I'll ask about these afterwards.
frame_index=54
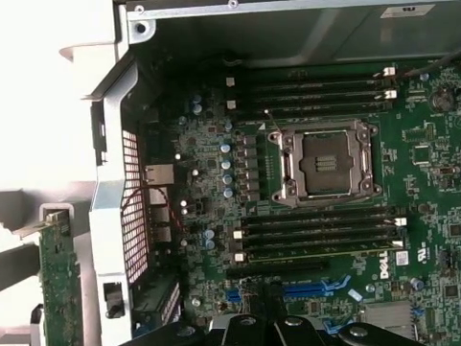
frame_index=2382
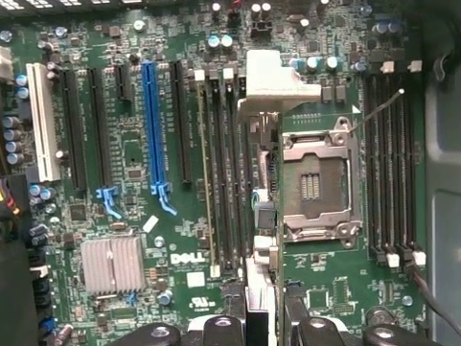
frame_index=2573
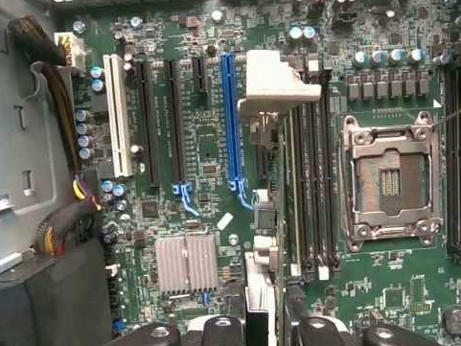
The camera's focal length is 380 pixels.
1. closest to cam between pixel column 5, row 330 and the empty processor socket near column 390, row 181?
Pixel column 5, row 330 is closer.
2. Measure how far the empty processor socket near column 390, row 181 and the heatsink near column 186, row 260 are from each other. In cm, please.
Roughly 16.4 cm.
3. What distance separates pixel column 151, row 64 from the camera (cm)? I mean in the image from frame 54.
25.8 cm from the camera.
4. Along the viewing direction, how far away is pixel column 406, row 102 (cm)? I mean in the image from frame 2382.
Roughly 28.5 cm from the viewpoint.
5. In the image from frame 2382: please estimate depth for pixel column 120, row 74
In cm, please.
Around 28.0 cm.
